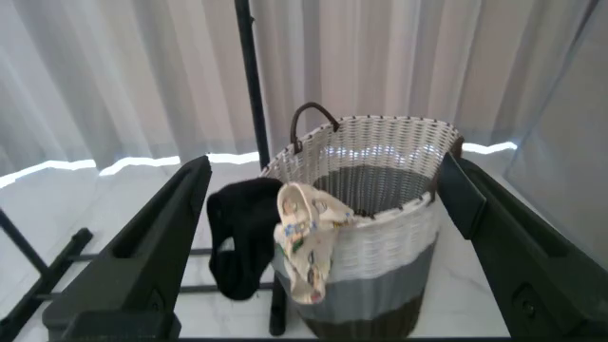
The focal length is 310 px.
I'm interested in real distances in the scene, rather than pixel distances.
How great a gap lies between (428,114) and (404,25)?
0.401 meters

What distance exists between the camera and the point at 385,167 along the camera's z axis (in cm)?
83.2

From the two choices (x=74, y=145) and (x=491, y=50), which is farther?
(x=74, y=145)

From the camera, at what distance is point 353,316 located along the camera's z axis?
0.610 meters

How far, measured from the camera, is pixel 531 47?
120.9cm

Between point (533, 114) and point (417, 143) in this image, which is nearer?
point (417, 143)

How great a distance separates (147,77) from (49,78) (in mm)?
407

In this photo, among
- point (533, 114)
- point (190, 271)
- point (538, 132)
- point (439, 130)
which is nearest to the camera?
point (439, 130)

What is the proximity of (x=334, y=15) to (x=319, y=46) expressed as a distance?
121 mm

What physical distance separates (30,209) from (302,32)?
49.30 inches

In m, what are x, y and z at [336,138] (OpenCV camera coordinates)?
(0.085, -0.083, 0.754)

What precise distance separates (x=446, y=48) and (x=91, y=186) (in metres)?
1.569

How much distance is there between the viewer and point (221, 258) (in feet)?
1.587

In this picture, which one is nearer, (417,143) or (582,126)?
(417,143)

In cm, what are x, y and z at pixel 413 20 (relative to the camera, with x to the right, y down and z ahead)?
(41.8, -56.7, 113.5)

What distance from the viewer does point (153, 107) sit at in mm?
1367

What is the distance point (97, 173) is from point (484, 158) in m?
1.751

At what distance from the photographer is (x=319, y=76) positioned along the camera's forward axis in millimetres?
1266

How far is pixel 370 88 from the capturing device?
1305 millimetres

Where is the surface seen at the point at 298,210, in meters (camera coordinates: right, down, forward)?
(-0.004, 0.051, 0.406)

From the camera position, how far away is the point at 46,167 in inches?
54.86

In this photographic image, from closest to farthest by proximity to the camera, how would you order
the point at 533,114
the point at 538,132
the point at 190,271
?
1. the point at 190,271
2. the point at 538,132
3. the point at 533,114

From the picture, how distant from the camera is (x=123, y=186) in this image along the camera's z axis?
127.7 cm
